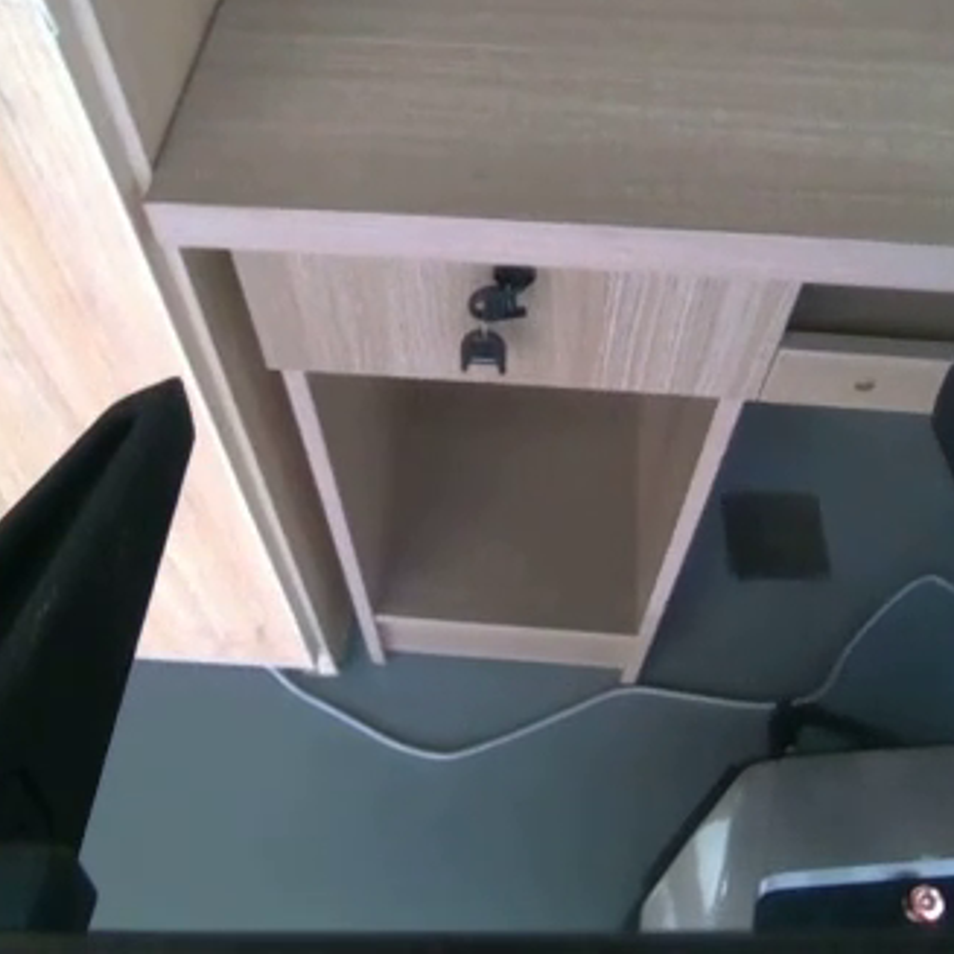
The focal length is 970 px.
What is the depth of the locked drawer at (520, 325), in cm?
51.4
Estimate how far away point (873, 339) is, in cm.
51.4
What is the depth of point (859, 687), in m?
1.008
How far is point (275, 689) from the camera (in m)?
1.018
